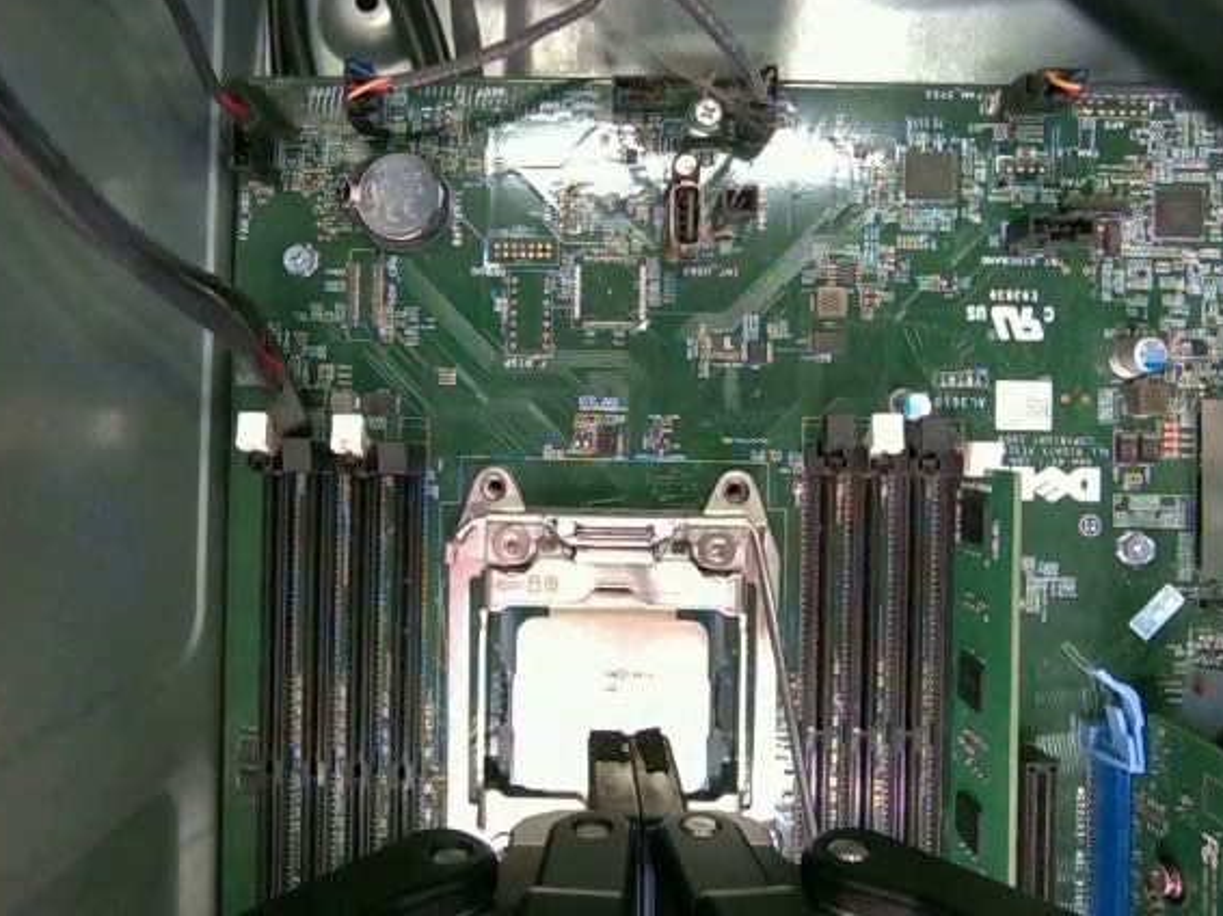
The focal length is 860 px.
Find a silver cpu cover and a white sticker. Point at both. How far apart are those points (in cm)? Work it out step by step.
Silver cpu cover: pixel (590, 618), depth ≈ 18.7 cm
White sticker: pixel (1023, 402), depth ≈ 19.4 cm
Difference across the image ≈ 10.9 cm
Depth difference = 19.4 - 18.7 = 0.7 cm
Distance = √(difference across the image² + depth difference²) = √(10.9² + 0.7²) = 10.9 cm
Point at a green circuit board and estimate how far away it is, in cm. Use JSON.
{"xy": [578, 353], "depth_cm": 19.6}
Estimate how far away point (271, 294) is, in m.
0.198
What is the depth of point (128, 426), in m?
0.163
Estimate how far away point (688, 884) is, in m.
0.098
